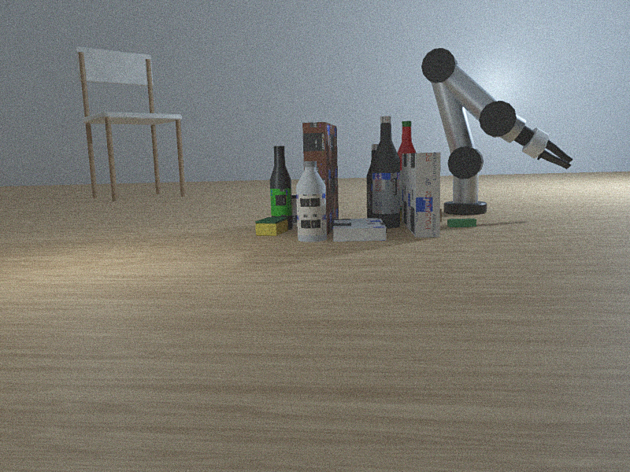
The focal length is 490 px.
**How far do you reckon the bottle near (386, 178) is from the box near (421, 193) in meters?**
approx. 0.18 m

**What's the z-distance of the point at (368, 174) from the camera in meters?**
approx. 1.44 m

**Less than 0.8 m between the lens and the bottle near (386, 178)?**
no

